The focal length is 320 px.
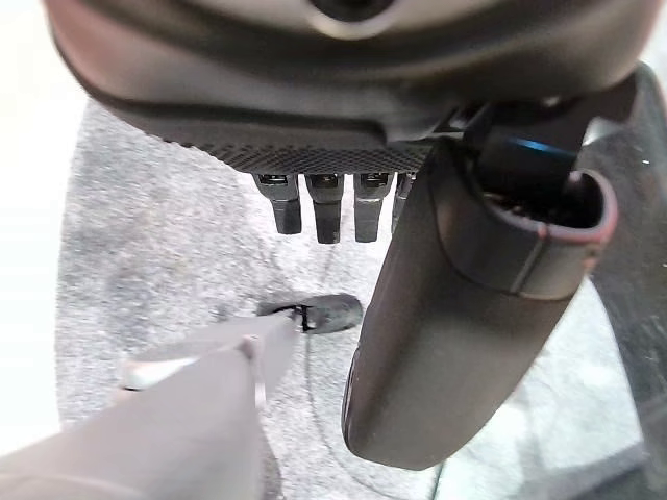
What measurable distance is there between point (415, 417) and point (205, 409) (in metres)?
0.077

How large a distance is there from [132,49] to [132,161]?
64.9 cm

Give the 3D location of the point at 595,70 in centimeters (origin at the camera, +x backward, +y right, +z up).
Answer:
(-4.7, 3.7, 2.9)

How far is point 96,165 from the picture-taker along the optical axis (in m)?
0.568

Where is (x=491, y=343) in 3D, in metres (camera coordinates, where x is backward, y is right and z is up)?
(-0.060, 0.027, -0.015)

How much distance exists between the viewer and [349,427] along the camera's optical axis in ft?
0.306

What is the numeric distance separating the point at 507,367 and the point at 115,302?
66.5 centimetres

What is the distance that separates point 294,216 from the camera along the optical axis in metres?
0.200

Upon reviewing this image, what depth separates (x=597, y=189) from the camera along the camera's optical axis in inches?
2.20

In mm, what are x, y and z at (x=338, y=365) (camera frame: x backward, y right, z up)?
(-566, -17, -184)

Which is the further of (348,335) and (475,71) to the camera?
(348,335)

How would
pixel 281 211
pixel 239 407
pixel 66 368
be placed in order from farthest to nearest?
pixel 66 368
pixel 281 211
pixel 239 407

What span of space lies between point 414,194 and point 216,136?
44mm

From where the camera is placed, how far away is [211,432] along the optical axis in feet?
0.352

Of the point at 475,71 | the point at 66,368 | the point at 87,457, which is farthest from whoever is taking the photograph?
the point at 66,368

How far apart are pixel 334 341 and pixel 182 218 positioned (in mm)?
351

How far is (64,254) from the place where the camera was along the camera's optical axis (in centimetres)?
55.9

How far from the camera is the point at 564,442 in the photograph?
0.605 m

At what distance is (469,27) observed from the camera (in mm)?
44

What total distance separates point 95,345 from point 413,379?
671mm

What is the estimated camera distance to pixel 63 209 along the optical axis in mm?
563

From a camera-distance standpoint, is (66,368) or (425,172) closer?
(425,172)

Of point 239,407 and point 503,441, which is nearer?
point 239,407
